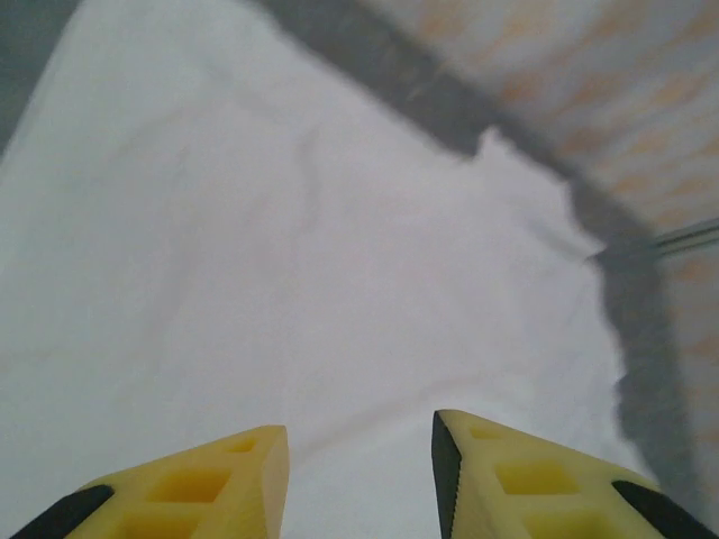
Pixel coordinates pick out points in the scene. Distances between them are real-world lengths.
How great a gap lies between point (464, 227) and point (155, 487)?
43.5 centimetres

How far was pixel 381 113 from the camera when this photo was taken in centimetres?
43.9

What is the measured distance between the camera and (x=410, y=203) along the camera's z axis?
0.427 metres

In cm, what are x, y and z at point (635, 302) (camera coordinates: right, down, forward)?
(42.8, 4.9, 66.6)

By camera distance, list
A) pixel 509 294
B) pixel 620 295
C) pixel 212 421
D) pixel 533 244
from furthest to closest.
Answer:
pixel 620 295, pixel 533 244, pixel 509 294, pixel 212 421

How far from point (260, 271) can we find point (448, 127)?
11.99 inches

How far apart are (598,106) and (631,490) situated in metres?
0.631

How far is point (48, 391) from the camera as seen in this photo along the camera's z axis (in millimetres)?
225

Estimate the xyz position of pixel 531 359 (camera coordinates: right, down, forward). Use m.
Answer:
(0.191, 0.096, 0.473)

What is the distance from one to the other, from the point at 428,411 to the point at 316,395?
0.352ft

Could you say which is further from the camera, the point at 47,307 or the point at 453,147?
the point at 453,147

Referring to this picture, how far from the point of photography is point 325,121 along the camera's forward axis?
1.286 feet

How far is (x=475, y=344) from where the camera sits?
16.80 inches

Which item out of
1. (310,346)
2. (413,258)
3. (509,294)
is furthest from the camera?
(509,294)

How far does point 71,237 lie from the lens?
0.251 m

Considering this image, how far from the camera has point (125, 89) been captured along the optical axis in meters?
0.293

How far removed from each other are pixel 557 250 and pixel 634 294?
204 millimetres

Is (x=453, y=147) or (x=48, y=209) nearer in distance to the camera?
(x=48, y=209)

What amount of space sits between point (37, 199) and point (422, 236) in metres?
0.303

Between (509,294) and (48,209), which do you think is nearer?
(48,209)

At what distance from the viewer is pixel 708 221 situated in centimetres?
75.9

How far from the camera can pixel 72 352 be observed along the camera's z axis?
0.236m

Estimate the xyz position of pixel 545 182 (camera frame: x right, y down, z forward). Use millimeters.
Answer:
(262, -121, 603)
